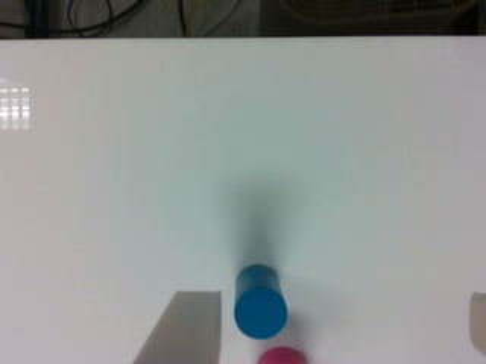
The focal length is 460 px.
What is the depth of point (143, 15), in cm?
125.4
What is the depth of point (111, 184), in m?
0.304
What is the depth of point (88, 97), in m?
0.303
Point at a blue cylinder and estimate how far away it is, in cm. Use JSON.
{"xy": [260, 307], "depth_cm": 24.7}
